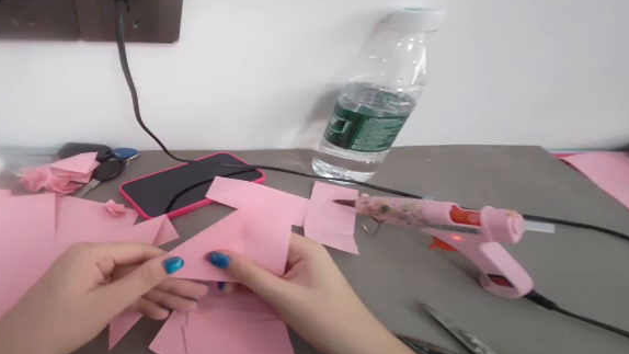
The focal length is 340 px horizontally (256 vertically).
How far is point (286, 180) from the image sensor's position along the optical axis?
0.395 m

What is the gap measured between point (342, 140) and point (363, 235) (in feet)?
0.390

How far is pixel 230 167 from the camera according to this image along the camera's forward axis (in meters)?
0.383

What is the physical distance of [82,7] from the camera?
201 mm

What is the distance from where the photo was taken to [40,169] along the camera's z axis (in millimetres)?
283

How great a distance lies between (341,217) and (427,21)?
0.229 meters

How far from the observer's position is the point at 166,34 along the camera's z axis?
9.76 inches

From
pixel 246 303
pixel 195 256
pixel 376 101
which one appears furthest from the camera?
pixel 376 101

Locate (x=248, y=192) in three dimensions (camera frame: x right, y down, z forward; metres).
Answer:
(-0.061, 0.023, 0.361)

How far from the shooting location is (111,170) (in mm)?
328

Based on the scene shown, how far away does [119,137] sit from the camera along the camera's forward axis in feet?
1.175

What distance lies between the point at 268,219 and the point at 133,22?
10.21 inches

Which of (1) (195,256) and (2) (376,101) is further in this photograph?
(2) (376,101)

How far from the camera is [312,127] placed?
1.409 feet

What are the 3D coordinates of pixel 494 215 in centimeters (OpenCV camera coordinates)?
(10.9, 3.1, 31.2)

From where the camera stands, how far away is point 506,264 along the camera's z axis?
1.150ft

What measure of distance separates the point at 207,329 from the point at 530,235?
31.6 cm

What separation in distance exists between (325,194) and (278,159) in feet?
0.273

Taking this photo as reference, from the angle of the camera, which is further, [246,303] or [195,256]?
[246,303]

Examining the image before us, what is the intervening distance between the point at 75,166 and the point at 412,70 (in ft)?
1.080

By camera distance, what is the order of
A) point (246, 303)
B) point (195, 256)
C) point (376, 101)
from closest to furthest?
point (195, 256), point (246, 303), point (376, 101)

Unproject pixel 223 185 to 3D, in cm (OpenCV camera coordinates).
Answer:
(-8.6, 1.4, 35.5)
